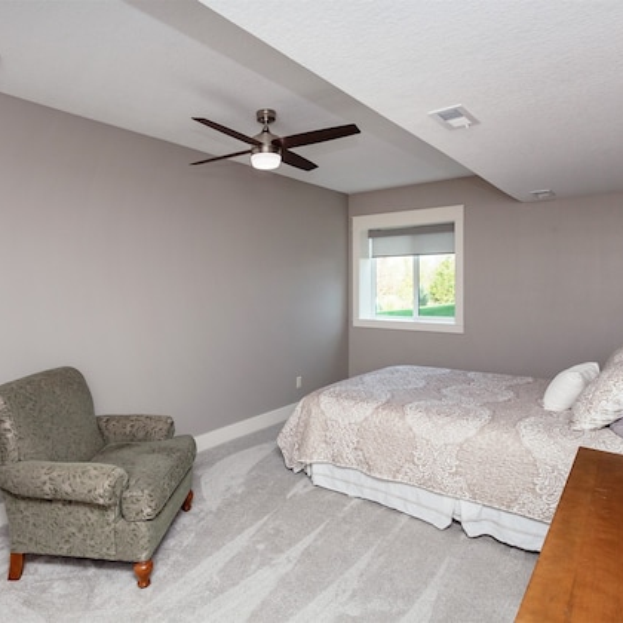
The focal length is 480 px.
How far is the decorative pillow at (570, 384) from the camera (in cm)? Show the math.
Opposite edges: (587, 361), (547, 411)
True size ≈ 38.8 cm
Size in pixels = √((587 - 547)² + (411 - 361)²) = 64 px
Depth = focal length × true size / size in pixels = 480 × 38.8 / 64 = 291.0 cm
